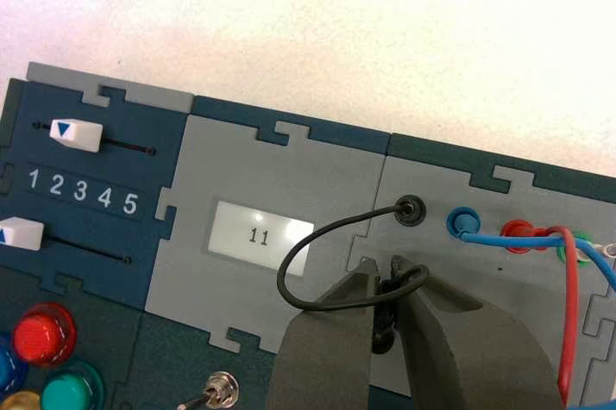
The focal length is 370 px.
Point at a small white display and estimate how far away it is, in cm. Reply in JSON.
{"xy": [254, 236], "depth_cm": 17.5}
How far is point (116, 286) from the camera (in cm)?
18.5
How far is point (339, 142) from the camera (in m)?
0.170
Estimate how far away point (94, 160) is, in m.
0.189
